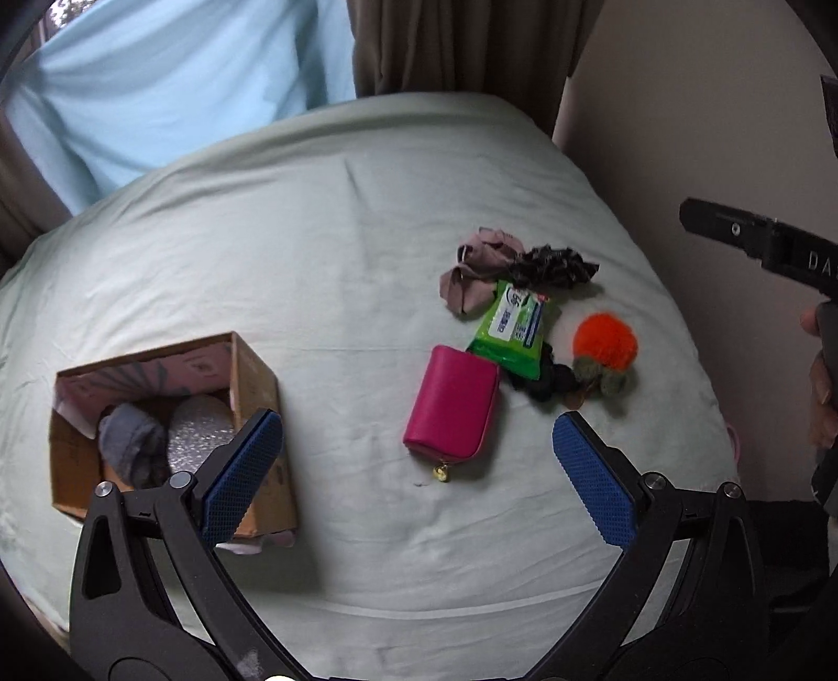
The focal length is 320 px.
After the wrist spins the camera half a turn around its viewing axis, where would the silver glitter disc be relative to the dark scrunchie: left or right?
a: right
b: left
a
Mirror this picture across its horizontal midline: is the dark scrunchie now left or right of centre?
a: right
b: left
a
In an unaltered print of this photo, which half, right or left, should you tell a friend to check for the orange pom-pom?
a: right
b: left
a
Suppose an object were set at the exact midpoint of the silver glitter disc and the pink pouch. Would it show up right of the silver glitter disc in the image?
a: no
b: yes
b
